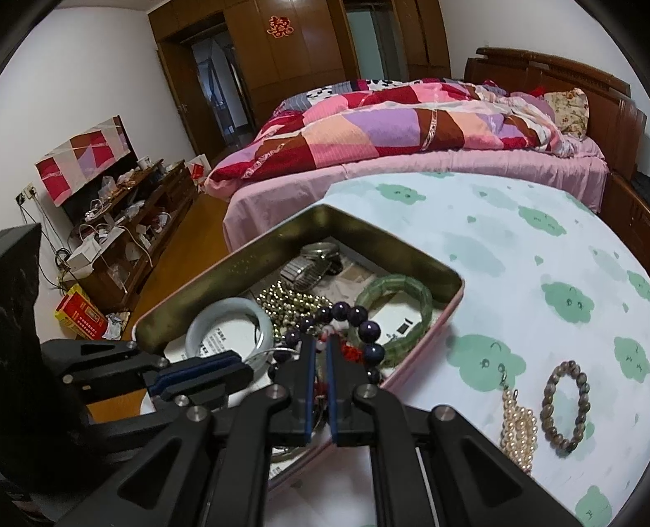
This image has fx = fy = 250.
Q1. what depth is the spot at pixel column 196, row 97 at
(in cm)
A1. 275.8 centimeters

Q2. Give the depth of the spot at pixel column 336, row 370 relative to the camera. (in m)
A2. 0.092 meters

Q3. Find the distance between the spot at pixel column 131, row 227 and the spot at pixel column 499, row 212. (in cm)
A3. 175.9 centimeters

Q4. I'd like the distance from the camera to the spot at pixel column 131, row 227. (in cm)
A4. 125.2 centimeters

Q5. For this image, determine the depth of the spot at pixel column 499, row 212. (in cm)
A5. 25.1 centimeters

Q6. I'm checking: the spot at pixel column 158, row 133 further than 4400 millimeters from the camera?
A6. No

